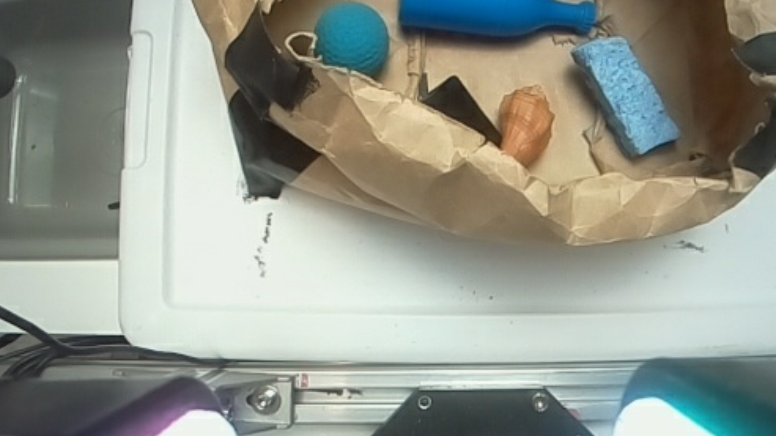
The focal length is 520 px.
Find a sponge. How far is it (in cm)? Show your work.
Position in the image: (624, 96)
Edges: (595, 39), (655, 148)
Span in the image = √((655 - 595)² + (148 - 39)²) = 124 px
Actual span ≈ 6.6 cm
Depth = focal length · actual span / span in the image = 520 · 6.6 / 124 = 27.7 cm
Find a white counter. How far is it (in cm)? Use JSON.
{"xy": [468, 274], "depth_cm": 28.5}
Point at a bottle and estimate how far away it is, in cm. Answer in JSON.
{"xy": [490, 0], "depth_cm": 27.3}
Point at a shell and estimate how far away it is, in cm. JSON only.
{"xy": [524, 125], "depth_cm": 27.1}
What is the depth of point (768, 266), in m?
0.29
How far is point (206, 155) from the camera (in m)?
0.29
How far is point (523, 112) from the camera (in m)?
0.27
